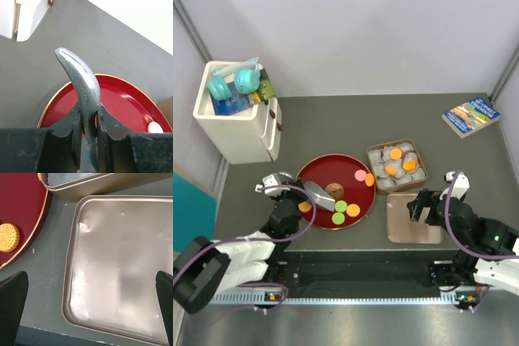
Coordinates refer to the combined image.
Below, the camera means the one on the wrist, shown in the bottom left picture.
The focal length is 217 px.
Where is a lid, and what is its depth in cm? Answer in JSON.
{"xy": [141, 256], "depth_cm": 28.9}
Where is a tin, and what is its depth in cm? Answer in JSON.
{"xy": [113, 174], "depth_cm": 26.8}
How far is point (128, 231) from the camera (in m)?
0.30
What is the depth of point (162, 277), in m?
0.14
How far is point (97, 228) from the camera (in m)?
0.31
